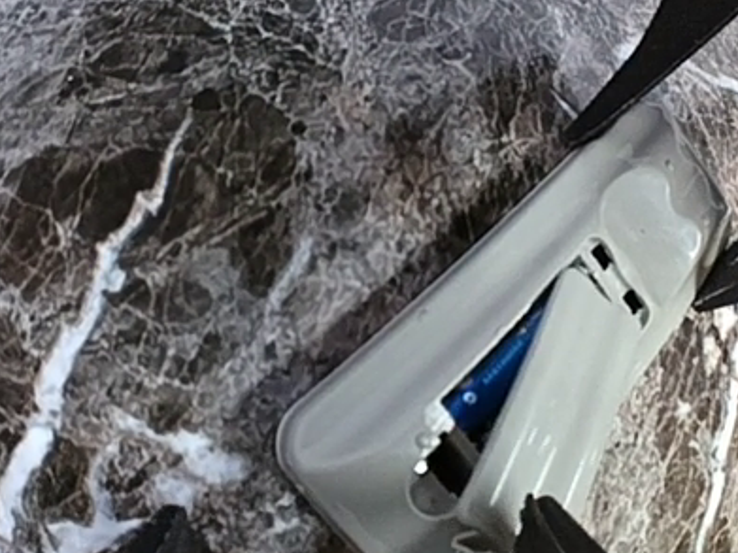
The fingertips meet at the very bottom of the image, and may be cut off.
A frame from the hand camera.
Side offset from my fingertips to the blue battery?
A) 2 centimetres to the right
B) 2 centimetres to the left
A) 2 centimetres to the right
